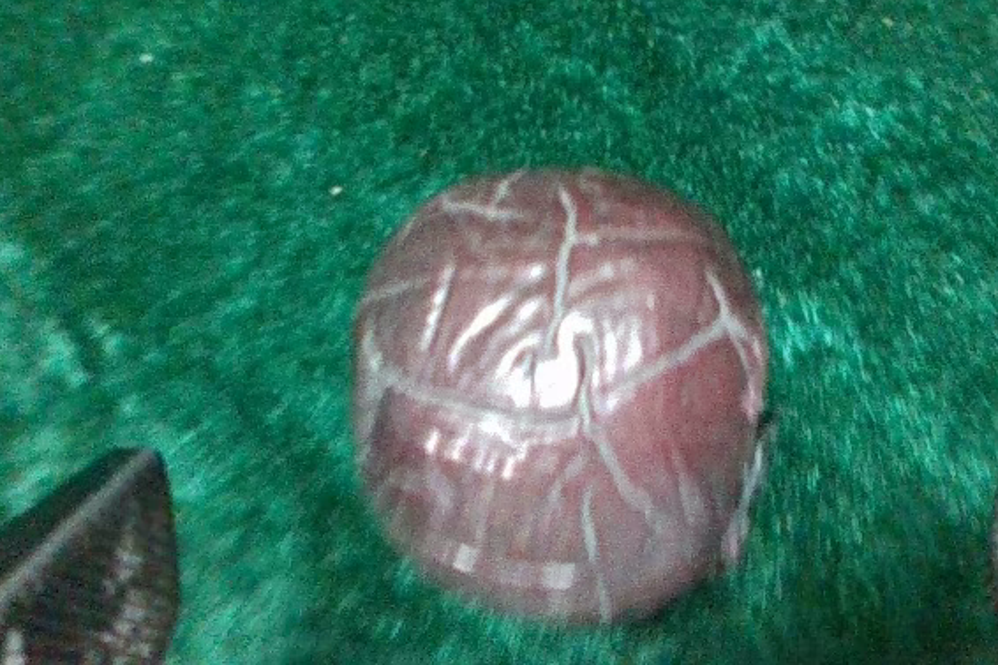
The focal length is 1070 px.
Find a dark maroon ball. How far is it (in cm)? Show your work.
Position in the image: (561, 339)
Endpoints: (560, 170), (560, 618)
Size in the image = 618 − 170 = 448 px
Actual size ≈ 5.3 cm
Depth = focal length × actual size / size in the image = 1070 × 5.3 / 448 = 12.7 cm
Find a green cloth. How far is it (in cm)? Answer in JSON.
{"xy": [827, 29], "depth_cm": 16.1}
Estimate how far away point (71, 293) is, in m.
0.18
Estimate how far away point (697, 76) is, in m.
0.16
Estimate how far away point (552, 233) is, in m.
0.12
